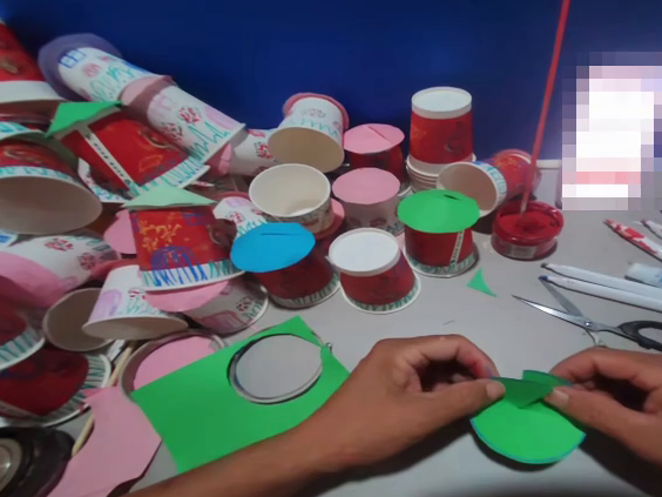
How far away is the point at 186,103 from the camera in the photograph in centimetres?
36.3

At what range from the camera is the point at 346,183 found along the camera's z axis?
360 mm

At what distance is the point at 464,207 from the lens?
11.36 inches

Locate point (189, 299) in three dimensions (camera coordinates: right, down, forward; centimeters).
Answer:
(-10.0, 5.1, 30.5)

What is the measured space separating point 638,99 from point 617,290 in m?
0.255

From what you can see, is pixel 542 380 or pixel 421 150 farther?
pixel 421 150

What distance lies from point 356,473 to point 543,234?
0.286 meters

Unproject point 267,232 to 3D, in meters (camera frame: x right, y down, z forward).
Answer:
(-0.045, -0.016, 0.308)

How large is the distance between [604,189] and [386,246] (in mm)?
243

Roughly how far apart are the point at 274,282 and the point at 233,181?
0.165 metres

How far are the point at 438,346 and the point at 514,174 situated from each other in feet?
0.772

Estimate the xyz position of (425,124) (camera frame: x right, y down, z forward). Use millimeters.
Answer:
(86, -148, 339)

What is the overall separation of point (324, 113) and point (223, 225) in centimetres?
16.6

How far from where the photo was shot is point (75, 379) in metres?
0.342

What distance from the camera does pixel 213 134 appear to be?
366 millimetres

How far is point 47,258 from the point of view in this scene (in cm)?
33.8

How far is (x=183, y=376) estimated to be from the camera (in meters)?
0.330

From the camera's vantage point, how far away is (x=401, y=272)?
29.2 cm

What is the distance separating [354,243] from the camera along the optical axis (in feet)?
0.961
